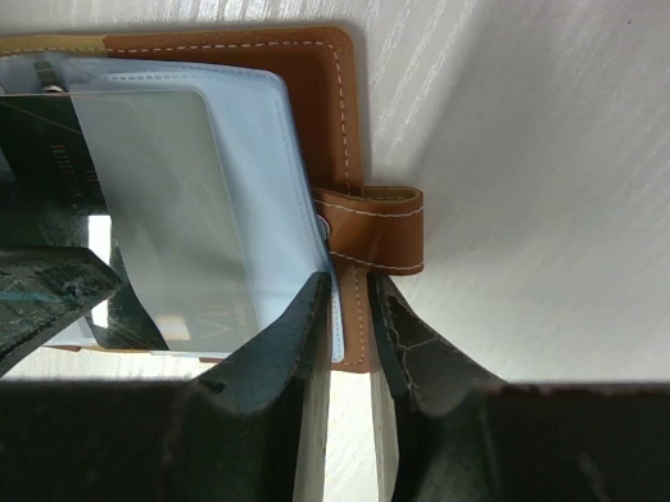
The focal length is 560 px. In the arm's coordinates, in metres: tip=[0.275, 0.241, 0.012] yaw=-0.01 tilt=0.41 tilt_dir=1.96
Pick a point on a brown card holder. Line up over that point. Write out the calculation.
Brown card holder: pixel (374, 216)
Going straight down, the gripper lands at: (348, 281)
Error right in the image ≈ 0.007 m
Error up in the image ≈ 0.021 m
Image right, in the arm's axes = (cos(yaw), sin(yaw)) = (cos(-0.01), sin(-0.01)) = (1.000, -0.010)
Image up, in the arm's axes = (-sin(yaw), cos(yaw)) = (0.010, 1.000)
Move = error right × image right + error up × image up = 0.007 × (1.000, -0.010) + 0.021 × (0.010, 1.000) = (0.007, 0.021) m
Goal = tip + move = (0.275, 0.241) + (0.007, 0.021) = (0.282, 0.262) m
Length of the move = √(0.007² + 0.021²) = 0.022 m
Already lined up (within 0.02 m)? 0.022 ≥ 0.02, so no
